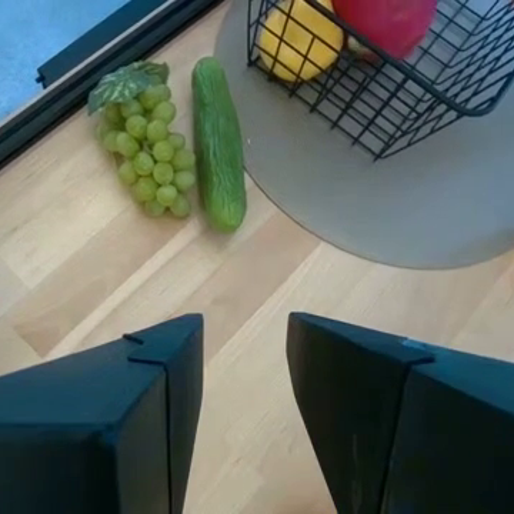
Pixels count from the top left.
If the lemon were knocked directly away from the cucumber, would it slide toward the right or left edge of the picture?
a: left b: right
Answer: b
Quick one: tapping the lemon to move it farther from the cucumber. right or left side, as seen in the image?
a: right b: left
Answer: b
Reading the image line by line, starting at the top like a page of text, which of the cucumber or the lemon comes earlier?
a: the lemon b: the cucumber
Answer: a
